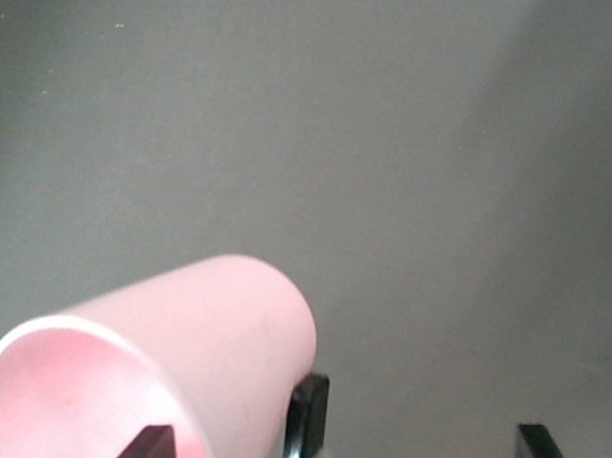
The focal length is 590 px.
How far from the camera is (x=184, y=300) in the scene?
0.553 feet

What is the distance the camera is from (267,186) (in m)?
0.595

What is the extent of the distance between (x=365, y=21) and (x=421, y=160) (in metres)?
0.138

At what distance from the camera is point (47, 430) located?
18.8 cm

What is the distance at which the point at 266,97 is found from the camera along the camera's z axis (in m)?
0.560

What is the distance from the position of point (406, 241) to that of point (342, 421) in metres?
0.250

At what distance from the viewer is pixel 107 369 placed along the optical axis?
0.658 ft

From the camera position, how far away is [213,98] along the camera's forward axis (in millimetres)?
568

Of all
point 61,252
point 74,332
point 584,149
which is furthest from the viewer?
point 61,252

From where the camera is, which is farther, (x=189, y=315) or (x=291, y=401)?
(x=291, y=401)

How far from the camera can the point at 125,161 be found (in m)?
0.607

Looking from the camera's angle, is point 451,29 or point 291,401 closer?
point 291,401

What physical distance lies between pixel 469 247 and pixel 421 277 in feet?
0.199

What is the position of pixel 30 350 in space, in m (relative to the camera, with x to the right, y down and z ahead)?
(-0.080, 0.036, 0.180)

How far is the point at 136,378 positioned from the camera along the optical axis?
20.4 cm

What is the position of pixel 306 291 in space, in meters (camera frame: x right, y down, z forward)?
(0.002, 0.068, 0.637)

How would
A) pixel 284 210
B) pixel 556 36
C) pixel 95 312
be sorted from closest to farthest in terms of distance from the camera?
pixel 95 312, pixel 556 36, pixel 284 210

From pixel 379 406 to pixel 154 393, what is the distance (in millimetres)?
521

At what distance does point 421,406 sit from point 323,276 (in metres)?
0.204

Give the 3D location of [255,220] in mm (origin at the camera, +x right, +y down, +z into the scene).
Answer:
(-50, -8, 612)

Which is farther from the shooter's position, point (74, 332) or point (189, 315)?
point (74, 332)

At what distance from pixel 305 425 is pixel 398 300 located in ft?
1.392

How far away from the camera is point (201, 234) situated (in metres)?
0.627
